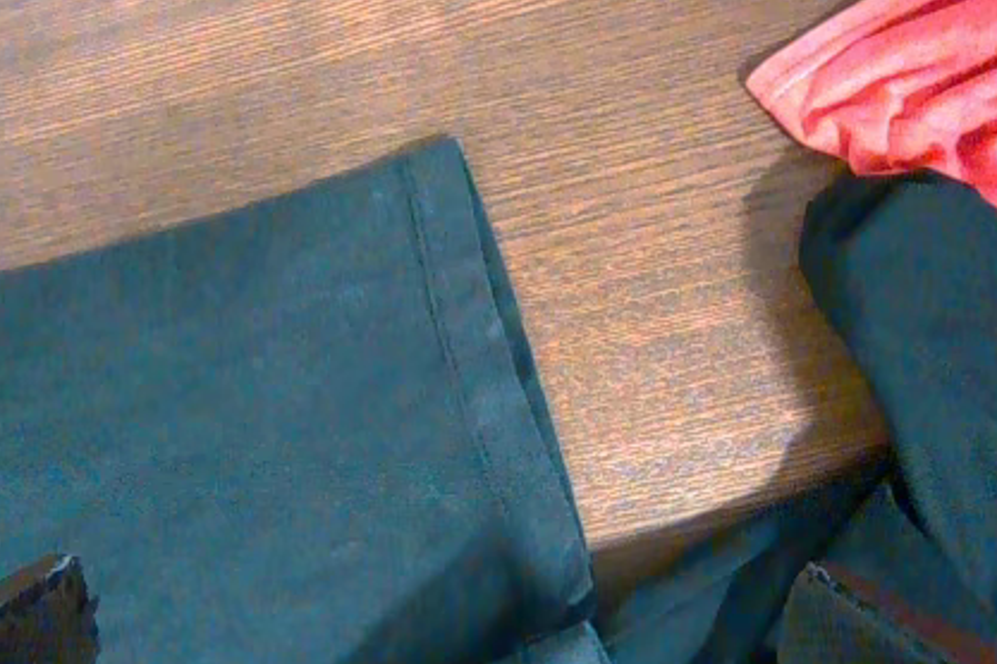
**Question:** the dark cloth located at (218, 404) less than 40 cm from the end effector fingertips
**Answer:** Yes.

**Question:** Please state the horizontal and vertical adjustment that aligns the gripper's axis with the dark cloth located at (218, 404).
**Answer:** Left: 8.4 cm, down: 8.1 cm.

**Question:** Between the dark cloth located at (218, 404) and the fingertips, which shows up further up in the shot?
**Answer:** The dark cloth located at (218, 404).

